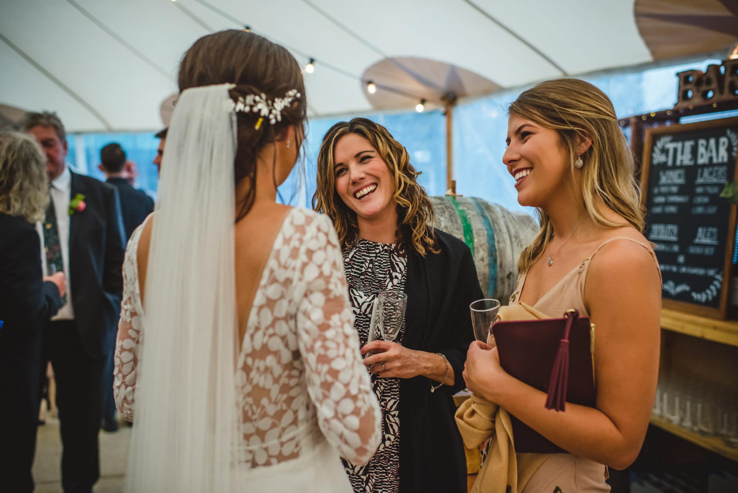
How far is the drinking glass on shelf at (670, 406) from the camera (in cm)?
258.8
